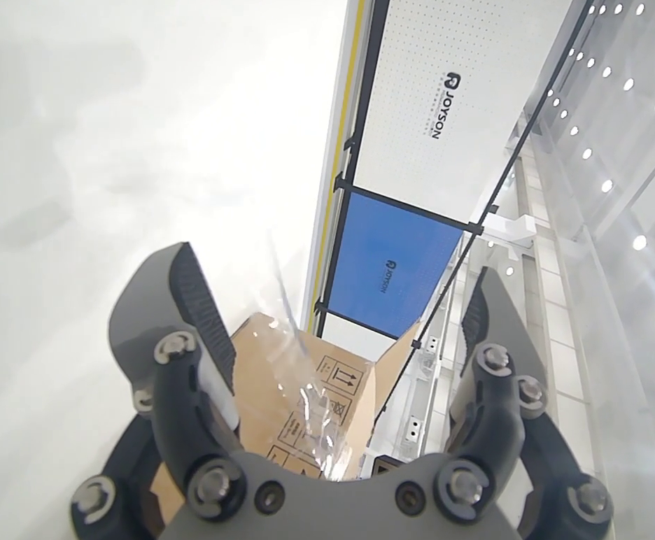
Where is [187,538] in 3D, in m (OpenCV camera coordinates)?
(-0.024, 0.045, 0.056)

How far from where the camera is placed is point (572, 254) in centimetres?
616.7

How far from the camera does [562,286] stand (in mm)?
6091

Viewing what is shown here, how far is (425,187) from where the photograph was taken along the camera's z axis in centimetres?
242.0

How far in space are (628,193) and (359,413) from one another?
728.6cm

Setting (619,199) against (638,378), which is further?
(619,199)

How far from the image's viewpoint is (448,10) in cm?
174.9

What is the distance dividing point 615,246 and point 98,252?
742.3cm

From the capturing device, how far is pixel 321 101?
38.0cm

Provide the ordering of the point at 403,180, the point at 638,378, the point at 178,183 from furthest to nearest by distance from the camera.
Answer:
the point at 638,378 > the point at 403,180 > the point at 178,183

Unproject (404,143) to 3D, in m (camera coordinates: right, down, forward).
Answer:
(0.539, -0.885, 2.283)

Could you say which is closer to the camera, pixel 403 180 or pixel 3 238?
pixel 3 238

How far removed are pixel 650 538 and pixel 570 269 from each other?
13.985 feet

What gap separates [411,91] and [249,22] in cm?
217.2

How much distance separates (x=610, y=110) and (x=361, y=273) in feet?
21.44

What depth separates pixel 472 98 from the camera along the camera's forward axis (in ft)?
6.45

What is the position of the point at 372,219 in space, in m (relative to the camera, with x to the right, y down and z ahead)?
(0.376, -0.419, 2.737)

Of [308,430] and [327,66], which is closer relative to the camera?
[308,430]

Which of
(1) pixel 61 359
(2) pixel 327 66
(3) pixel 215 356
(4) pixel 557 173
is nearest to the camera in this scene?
(3) pixel 215 356

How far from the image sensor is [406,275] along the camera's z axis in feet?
9.62

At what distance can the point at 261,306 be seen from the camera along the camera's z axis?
17.56 inches

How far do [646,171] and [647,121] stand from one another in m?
0.88

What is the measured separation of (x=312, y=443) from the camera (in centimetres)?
28.6
